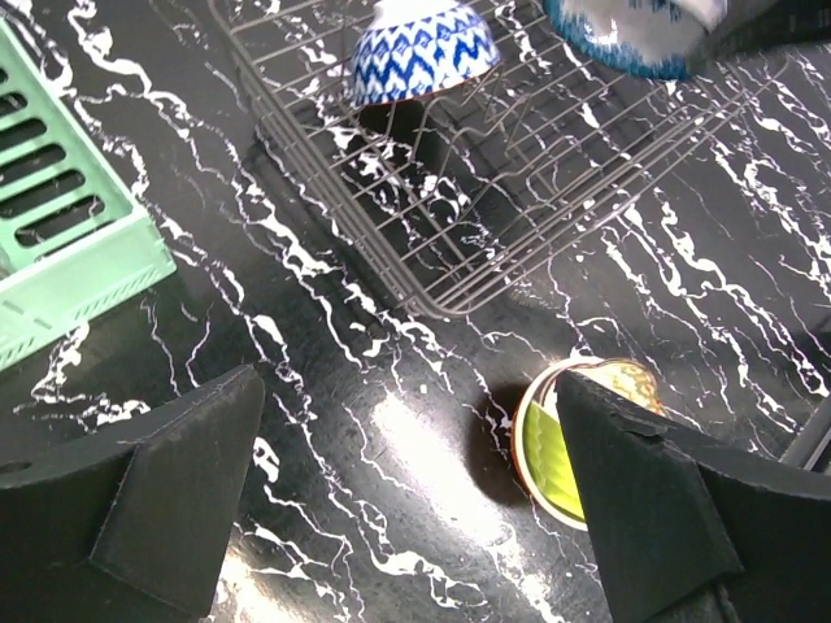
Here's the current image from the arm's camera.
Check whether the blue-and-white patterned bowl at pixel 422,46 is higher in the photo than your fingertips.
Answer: yes
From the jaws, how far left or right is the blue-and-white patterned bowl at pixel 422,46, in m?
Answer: right: 0.004
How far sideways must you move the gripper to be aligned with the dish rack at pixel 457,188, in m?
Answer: right: 0.035
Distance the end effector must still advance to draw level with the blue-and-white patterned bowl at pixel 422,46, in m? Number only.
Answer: 0.269
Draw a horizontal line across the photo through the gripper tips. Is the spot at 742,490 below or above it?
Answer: below
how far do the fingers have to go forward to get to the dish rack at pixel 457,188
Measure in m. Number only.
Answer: 0.284
